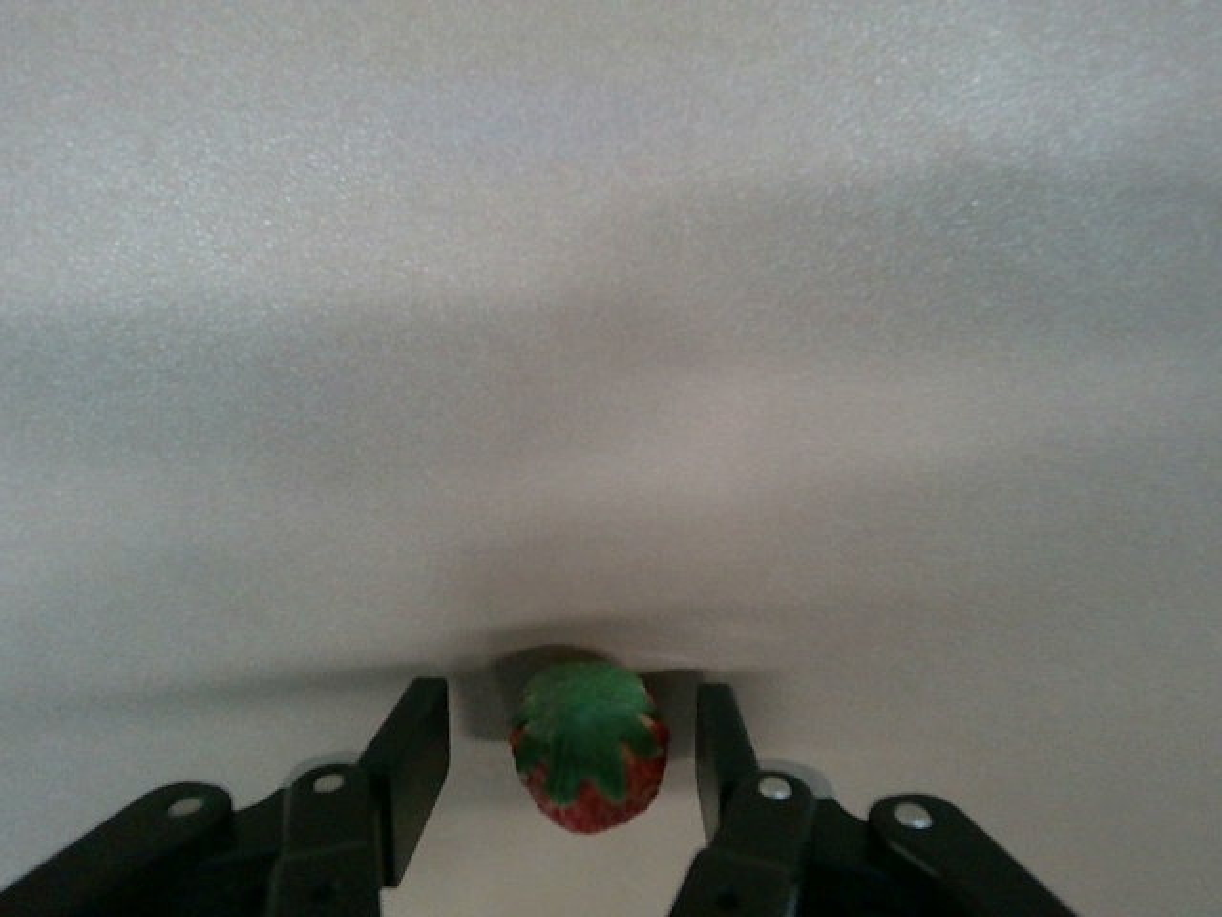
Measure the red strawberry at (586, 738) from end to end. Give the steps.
Actual size ≈ 3.2 cm
Edges: (550, 666), (627, 820)
Size in the image = √((627 − 550)² + (820 − 666)²) = 172 px
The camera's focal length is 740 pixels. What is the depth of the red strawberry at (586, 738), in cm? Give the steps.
Distance = focal length × actual size / size in the image = 740 × 3.2 / 172 = 13.8 cm
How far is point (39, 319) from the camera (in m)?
0.138
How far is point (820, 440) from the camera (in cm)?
14.1
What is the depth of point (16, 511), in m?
0.150
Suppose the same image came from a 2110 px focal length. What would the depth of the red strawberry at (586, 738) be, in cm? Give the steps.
Distance = focal length × actual size / size in the image = 2110 × 3.2 / 172 = 39.3 cm
